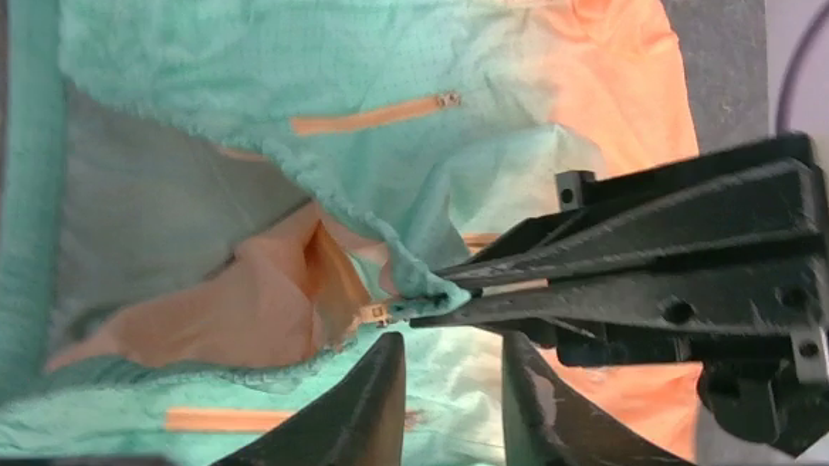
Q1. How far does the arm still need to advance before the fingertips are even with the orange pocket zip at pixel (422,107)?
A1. That'd be 25.9 cm.

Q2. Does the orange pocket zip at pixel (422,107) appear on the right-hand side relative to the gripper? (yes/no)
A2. no

